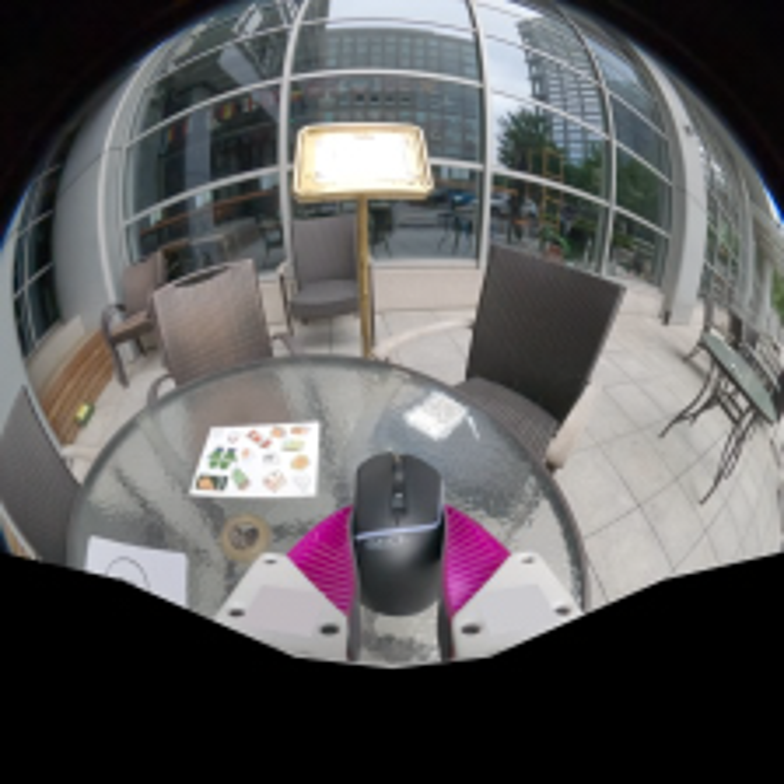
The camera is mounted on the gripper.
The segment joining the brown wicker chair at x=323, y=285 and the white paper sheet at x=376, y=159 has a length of 1563 mm.
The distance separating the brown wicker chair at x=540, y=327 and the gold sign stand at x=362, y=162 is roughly 801 mm.
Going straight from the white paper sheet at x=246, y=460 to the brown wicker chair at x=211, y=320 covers 945 mm.
